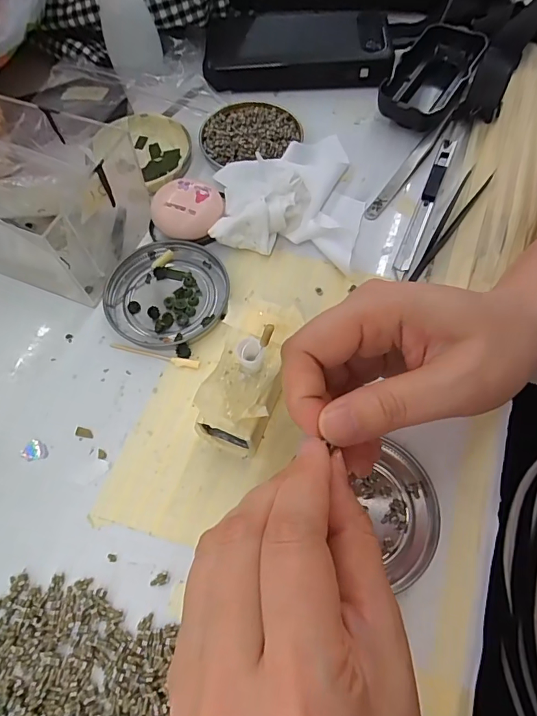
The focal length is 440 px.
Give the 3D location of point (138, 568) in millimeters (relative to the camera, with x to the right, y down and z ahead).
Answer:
(-66, 107, 225)

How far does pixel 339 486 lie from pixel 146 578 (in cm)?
12.6

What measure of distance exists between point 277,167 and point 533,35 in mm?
267

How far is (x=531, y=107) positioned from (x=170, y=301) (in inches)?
12.81

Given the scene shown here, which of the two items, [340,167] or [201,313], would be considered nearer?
[201,313]

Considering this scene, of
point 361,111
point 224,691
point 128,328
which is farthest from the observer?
point 361,111

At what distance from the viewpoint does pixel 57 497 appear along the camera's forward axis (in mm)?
243

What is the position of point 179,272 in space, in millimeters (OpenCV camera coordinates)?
(-61, -58, 302)

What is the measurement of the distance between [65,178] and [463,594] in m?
0.352

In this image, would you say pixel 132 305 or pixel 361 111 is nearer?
pixel 132 305

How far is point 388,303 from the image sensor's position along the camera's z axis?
174 millimetres

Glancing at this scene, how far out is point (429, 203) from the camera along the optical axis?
1.038 feet

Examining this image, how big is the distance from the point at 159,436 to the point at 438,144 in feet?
0.971

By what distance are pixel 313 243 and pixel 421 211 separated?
0.082m

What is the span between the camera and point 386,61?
0.362m

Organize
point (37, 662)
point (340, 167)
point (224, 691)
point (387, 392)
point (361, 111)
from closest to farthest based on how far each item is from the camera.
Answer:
point (224, 691) < point (387, 392) < point (37, 662) < point (340, 167) < point (361, 111)

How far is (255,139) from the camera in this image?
0.339 metres

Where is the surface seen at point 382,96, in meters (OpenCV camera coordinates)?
(0.087, -0.199, 0.338)

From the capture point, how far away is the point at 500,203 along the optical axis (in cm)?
31.2

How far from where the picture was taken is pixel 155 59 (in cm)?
38.0

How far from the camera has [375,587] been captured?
0.483 feet

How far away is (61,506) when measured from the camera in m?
0.240

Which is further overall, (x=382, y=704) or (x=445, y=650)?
(x=445, y=650)
